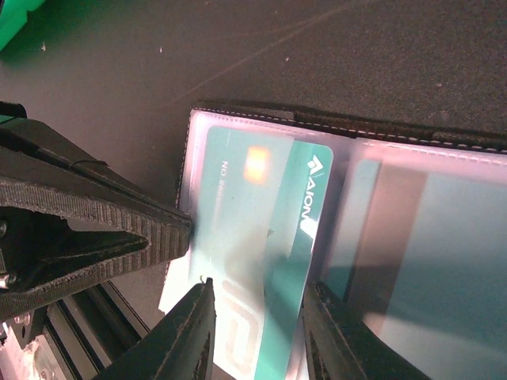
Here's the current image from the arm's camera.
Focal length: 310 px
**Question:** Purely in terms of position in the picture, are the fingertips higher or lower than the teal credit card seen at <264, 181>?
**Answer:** lower

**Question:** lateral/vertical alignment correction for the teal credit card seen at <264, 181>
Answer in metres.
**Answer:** right: 0.002 metres / up: 0.029 metres

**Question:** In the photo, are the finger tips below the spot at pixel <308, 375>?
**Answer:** no

